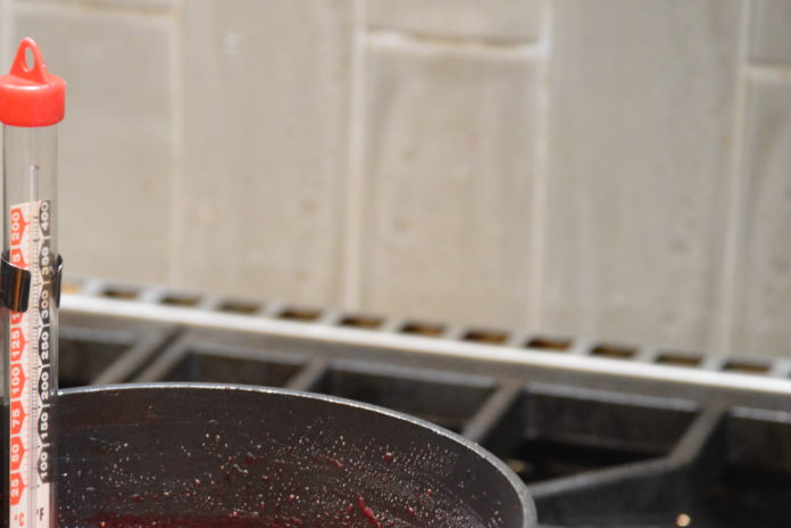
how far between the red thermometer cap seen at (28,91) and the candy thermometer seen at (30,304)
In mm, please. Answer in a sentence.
The red thermometer cap seen at (28,91) and the candy thermometer seen at (30,304) are 66 mm apart.

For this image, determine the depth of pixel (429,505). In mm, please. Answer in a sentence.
Relative to the camera, pixel (429,505) sits at a depth of 723 mm.

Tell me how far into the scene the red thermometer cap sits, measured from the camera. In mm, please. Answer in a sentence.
The distance from the camera to the red thermometer cap is 694 mm.

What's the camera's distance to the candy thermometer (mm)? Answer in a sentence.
Looking through the camera, the candy thermometer is about 721 mm away.

